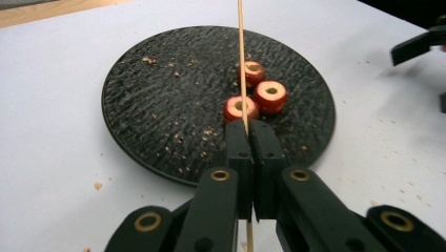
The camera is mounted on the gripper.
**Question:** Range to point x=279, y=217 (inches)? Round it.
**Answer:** Point x=279, y=217 sits about 3 inches away.

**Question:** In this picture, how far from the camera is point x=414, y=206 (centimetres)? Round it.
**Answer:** 18 centimetres, roughly.

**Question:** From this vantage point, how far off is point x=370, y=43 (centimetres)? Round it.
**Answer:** Looks like 34 centimetres.

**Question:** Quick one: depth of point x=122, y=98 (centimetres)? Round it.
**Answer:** Around 19 centimetres.

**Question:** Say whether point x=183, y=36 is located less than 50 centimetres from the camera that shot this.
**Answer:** Yes

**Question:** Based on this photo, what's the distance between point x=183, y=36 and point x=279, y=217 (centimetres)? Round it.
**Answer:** Somewhere around 24 centimetres.

